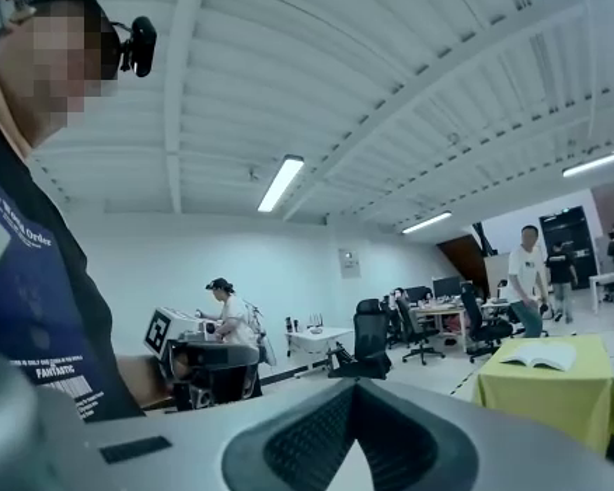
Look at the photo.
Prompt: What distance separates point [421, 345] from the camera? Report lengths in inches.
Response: 110.4 inches

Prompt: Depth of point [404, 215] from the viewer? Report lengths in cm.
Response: 465.4 centimeters

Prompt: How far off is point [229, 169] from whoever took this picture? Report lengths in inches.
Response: 107.8 inches

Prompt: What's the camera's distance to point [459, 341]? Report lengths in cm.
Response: 306.6 centimeters

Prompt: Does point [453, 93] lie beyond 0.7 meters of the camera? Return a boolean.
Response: true

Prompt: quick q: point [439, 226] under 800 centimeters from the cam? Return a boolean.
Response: true

